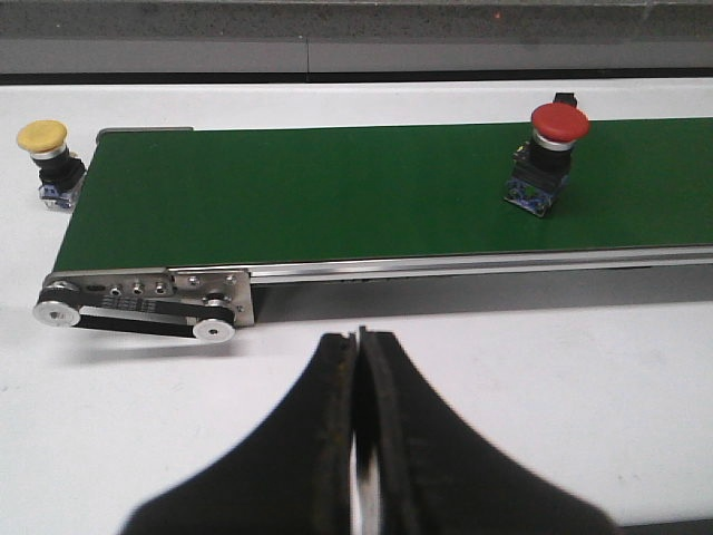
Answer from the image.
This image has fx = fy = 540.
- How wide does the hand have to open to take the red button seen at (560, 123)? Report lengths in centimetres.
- It measures about 3.7 centimetres.
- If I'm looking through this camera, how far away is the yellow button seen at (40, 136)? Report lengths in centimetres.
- About 44.7 centimetres.
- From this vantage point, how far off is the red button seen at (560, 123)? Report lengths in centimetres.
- 37.2 centimetres or so.
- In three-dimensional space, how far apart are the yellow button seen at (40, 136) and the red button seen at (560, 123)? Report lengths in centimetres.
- 40.2 centimetres or so.
